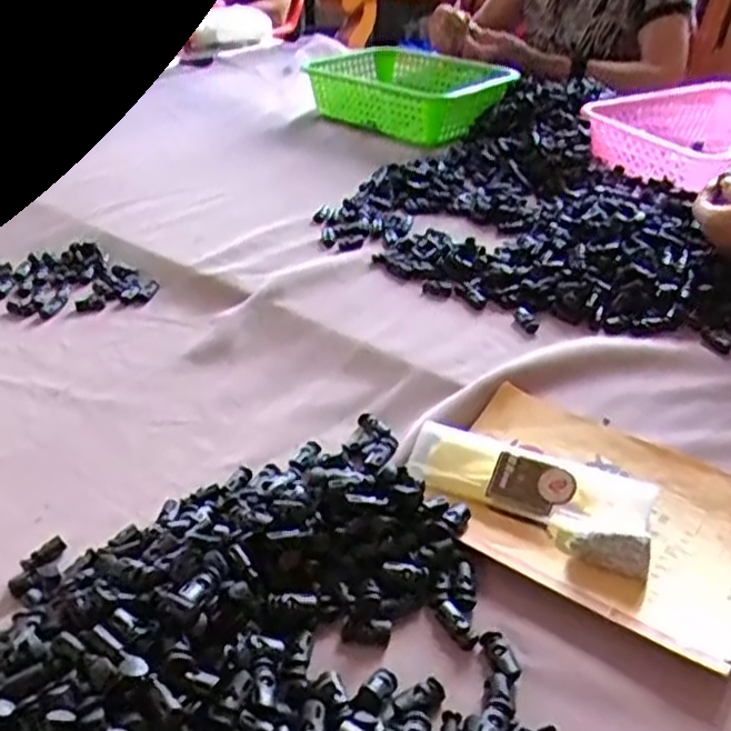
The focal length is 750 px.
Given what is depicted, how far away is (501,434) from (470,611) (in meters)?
0.154

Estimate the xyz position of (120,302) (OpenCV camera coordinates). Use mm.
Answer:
(-238, -61, 731)

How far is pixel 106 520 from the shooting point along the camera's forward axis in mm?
494

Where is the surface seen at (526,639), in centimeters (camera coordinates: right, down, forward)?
(8.9, 15.2, 41.7)

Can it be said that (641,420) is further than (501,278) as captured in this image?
No

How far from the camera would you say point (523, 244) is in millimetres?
760

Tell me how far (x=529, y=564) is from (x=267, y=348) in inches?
12.23

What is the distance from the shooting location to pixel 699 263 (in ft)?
2.409

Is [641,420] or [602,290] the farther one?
[602,290]

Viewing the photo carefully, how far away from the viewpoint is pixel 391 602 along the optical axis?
0.426 metres

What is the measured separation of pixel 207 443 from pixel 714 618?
1.154 feet

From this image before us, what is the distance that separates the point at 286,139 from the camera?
45.07 inches

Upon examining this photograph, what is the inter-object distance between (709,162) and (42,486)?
701 mm

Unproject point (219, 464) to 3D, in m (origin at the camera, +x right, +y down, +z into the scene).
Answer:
(-0.105, 0.071, 0.539)

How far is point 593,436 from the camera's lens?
1.723 ft

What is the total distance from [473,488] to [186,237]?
0.486 metres

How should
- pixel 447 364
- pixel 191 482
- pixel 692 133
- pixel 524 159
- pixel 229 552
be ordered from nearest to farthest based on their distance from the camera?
1. pixel 229 552
2. pixel 191 482
3. pixel 447 364
4. pixel 524 159
5. pixel 692 133

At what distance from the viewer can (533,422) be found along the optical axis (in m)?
0.548

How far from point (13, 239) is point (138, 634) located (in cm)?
59.7

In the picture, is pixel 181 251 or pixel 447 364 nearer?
pixel 447 364

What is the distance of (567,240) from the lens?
0.727 metres

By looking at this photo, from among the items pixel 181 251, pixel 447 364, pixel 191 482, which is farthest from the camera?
pixel 181 251

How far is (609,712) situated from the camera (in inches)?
15.11
